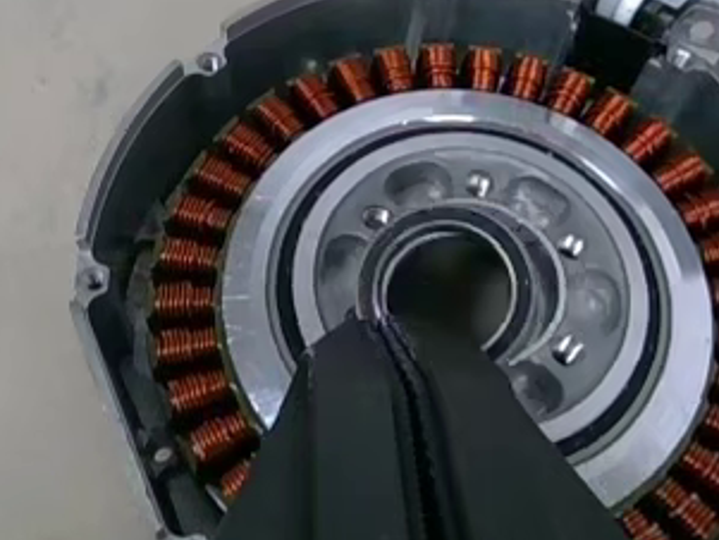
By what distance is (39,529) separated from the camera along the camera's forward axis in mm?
120

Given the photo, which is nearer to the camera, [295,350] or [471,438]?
[471,438]

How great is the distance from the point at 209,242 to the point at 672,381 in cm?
5.7

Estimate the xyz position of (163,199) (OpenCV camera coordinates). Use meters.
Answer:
(-0.025, -0.009, 0.118)

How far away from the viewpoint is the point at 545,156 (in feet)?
0.402

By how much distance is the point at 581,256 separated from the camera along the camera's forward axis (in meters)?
0.117

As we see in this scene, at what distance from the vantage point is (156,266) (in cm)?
11.4

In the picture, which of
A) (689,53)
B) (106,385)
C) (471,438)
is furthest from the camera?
(689,53)

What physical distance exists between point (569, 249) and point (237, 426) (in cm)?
4.6

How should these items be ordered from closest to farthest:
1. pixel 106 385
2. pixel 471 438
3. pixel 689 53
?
pixel 471 438
pixel 106 385
pixel 689 53

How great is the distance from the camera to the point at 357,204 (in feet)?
0.386

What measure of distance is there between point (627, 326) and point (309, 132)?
0.046 m

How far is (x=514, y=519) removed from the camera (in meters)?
0.066

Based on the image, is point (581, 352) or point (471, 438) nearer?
point (471, 438)

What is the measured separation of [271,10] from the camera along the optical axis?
123 millimetres

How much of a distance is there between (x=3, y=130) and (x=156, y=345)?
0.056 metres

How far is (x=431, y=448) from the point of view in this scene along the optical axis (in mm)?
74

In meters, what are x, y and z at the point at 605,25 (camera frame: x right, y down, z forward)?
(0.033, -0.033, 0.129)

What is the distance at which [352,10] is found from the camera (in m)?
0.128

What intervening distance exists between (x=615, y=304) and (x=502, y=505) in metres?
0.054

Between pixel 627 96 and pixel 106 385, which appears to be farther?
pixel 627 96

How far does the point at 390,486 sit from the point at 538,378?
46 mm

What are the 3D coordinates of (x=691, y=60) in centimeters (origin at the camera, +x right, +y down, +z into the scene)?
(4.3, -2.7, 12.7)
